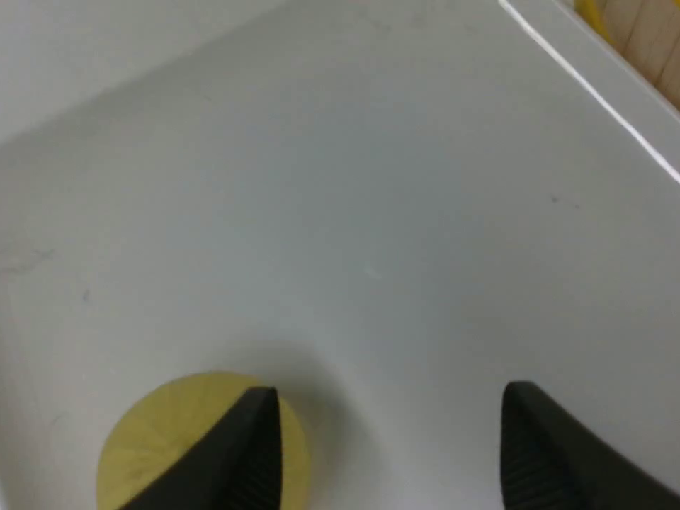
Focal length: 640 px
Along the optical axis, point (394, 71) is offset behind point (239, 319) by 4 cm.
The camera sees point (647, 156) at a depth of 22 cm.
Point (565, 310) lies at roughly 21 cm from the camera.
